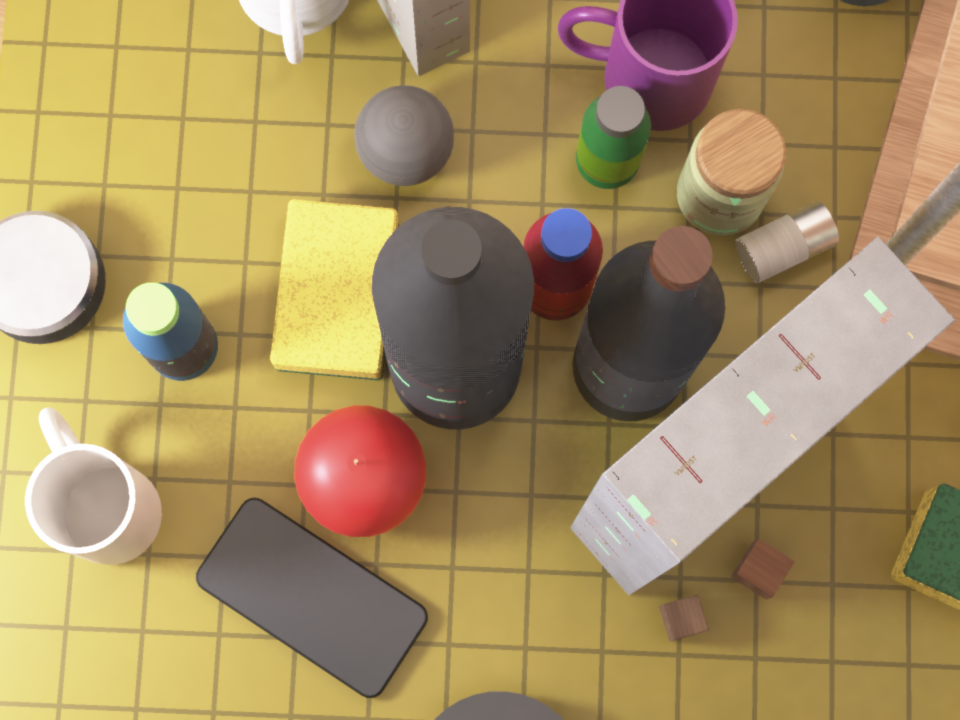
The can near (47,278) lies at roughly 1.154 meters from the camera.
In camera coordinates, the cube near (683,618) has a depth of 1.126 meters.
In this image, the depth of the sponge near (330,290) is roughly 1.159 meters.
The ball near (404,135) is at a depth of 1.143 meters.
Measured from the camera, the spot at pixel (212,147) is 1.208 meters away.
The can near (47,278) lies at a distance from the sponge near (330,290) of about 0.185 meters.
